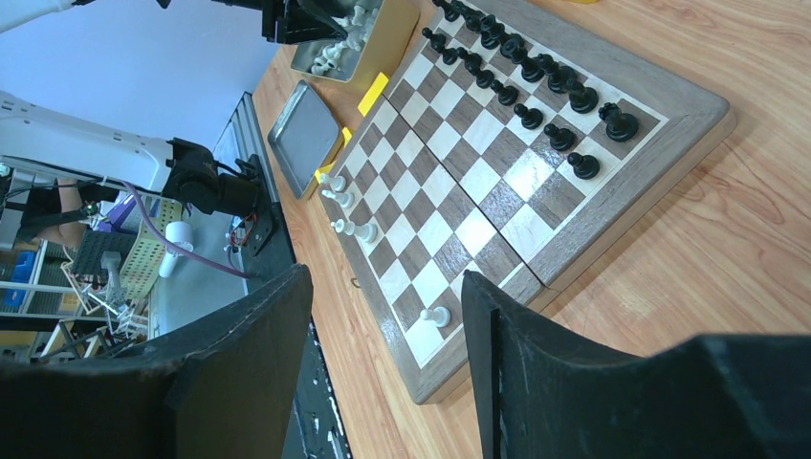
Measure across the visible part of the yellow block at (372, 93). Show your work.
Physical span: about 4.9 cm
Edge pixels: (361, 112), (384, 75)
Span in the image = sqrt((384 - 361)^2 + (112 - 75)^2) = 44 px
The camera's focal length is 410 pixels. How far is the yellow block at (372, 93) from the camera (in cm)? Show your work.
Distance from the camera = focal length * physical span / span in the image = 410 * 4.9 / 44 = 45.7 cm
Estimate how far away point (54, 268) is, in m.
3.797
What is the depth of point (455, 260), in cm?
32.7
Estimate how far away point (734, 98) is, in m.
0.237
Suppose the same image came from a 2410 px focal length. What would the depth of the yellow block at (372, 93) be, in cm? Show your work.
Distance from the camera = focal length * physical span / span in the image = 2410 * 4.9 / 44 = 268.4 cm
